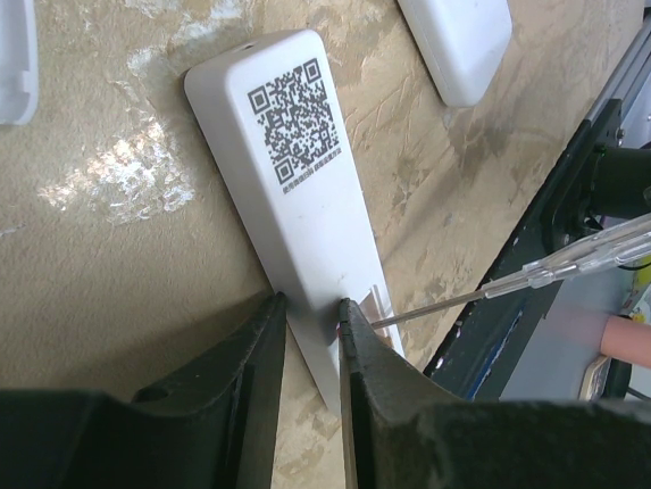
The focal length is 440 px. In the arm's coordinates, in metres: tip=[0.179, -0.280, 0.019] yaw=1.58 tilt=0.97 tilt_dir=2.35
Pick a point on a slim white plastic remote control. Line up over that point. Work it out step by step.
Slim white plastic remote control: pixel (264, 101)
Spot straight below the gripper: (311, 308)
Gap right in the image ≈ -0.026 m
Gap up in the image ≈ 0.064 m
Image right, in the arm's axes = (cos(yaw), sin(yaw)) = (cos(1.58), sin(1.58)) = (-0.009, 1.000)
Image up, in the arm's axes = (-sin(yaw), cos(yaw)) = (-1.000, -0.009)
Move = gap right × image right + gap up × image up = -0.026 × (-0.009, 1.000) + 0.064 × (-1.000, -0.009) = (-0.064, -0.027) m
Target = tip + move = (0.179, -0.280) + (-0.064, -0.027) = (0.115, -0.307) m
Distance to move = √((-0.064)² + (-0.027)²) = 0.069 m
Lined up already (within 0.02 m)? 0.069 ≥ 0.02, so no
